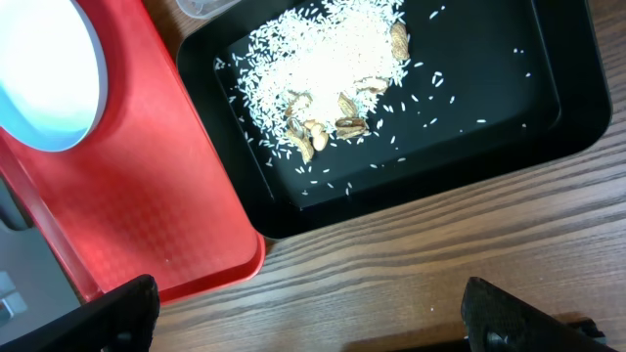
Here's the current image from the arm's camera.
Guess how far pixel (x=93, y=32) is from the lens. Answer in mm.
approximately 298 mm
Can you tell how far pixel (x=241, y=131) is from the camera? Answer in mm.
approximately 302 mm
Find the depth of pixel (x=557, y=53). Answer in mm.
approximately 214 mm
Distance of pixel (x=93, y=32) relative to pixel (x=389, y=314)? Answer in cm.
approximately 40.0 cm
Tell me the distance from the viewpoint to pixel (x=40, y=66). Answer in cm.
approximately 34.3 cm
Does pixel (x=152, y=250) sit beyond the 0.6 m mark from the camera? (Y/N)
N
